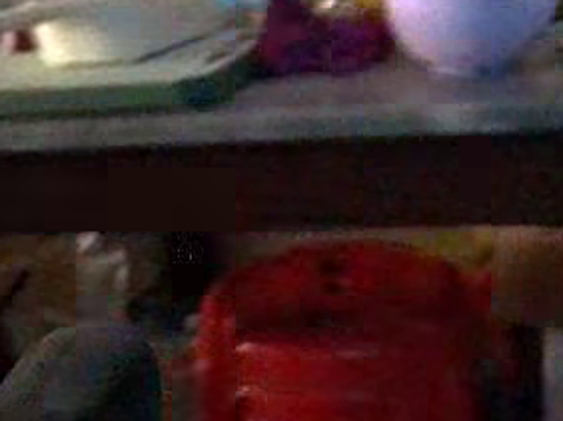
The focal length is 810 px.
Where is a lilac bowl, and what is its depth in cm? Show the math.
Location: (464, 26)
Endpoints: (391, 30), (552, 20)
Span in the image = sqrt((552 - 391)^2 + (30 - 20)^2) = 161 px
True span: about 12.2 cm
Distance = focal length * true span / span in the image = 810 * 12.2 / 161 = 61.4 cm
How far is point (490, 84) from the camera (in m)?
0.59
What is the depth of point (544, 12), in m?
0.59
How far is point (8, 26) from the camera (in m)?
0.64
